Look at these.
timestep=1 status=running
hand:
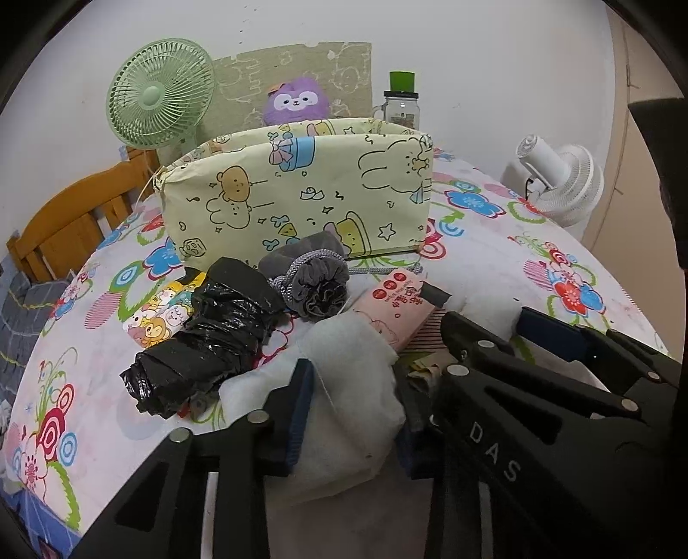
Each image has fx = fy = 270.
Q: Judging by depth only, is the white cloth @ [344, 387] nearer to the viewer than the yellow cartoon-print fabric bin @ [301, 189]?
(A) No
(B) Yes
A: B
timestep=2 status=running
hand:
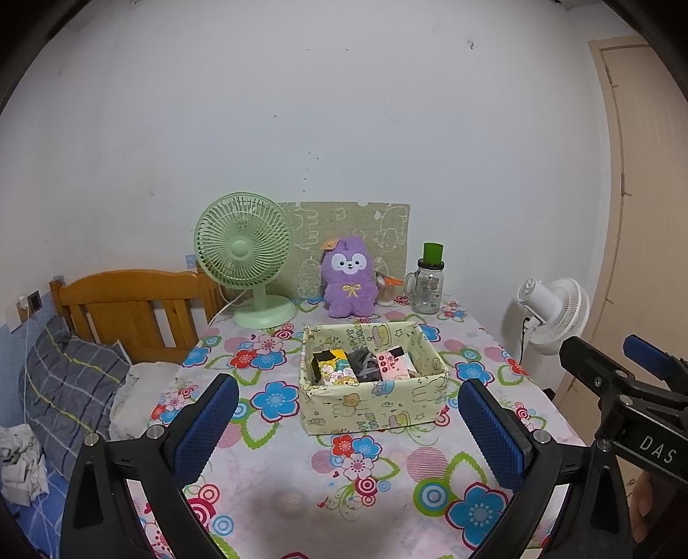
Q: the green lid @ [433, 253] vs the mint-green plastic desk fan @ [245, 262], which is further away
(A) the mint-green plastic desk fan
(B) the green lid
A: B
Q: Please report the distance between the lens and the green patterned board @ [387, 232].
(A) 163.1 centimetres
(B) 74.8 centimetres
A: B
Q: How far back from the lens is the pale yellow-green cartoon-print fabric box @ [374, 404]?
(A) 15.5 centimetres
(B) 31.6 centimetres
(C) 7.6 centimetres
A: B
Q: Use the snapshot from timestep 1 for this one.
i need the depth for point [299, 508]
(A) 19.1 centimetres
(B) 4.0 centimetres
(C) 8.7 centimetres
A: C
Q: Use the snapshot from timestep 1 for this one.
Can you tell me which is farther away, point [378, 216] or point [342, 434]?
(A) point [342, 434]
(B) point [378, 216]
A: B
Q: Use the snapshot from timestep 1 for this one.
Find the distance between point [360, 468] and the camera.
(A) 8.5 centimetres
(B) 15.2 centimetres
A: A
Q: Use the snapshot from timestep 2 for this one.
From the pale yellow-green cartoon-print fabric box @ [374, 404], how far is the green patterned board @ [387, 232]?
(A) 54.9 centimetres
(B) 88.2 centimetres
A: A
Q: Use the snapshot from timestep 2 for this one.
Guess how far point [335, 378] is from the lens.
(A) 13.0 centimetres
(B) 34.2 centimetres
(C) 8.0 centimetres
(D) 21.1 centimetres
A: B
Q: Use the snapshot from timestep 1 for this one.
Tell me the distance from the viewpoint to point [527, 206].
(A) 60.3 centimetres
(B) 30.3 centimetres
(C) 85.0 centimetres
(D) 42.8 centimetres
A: B
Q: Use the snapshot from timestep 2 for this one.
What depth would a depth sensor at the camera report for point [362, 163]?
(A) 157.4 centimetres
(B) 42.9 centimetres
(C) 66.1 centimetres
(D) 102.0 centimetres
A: C
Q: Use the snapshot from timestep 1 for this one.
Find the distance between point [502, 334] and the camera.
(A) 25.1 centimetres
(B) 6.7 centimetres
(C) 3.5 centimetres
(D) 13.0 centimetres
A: D
